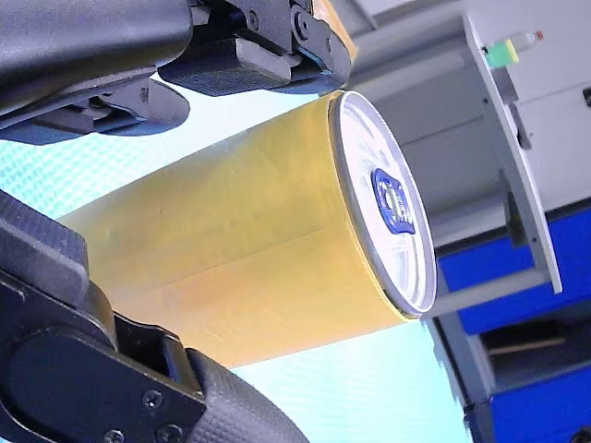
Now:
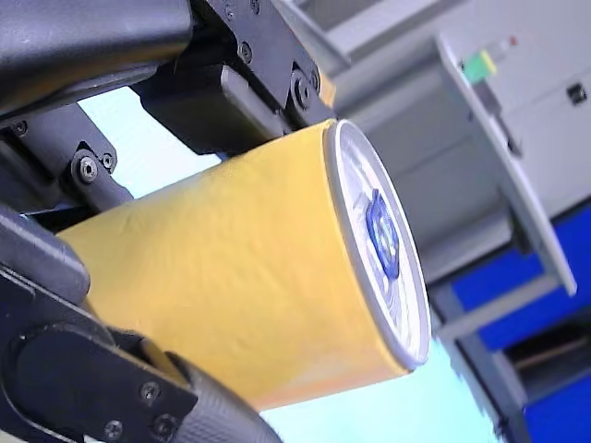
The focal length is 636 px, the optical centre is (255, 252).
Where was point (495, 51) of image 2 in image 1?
[519, 41]
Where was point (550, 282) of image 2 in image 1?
[538, 277]
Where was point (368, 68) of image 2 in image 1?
[391, 35]
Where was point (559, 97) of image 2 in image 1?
[573, 97]
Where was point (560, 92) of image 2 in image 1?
[576, 92]
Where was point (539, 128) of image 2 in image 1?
[551, 124]
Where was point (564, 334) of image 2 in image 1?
[543, 330]
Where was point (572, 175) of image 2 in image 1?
[576, 176]
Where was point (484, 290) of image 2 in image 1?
[470, 270]
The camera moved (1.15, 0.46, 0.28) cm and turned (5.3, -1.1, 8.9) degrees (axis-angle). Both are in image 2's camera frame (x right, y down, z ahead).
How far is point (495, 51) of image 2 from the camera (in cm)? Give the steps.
In image 1: (519, 41)
Lens distortion: too large to triangulate
Depth ≈ 166.5 cm
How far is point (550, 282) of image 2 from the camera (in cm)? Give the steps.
In image 1: (538, 277)
Lens distortion: too large to triangulate
Depth ≈ 158.1 cm
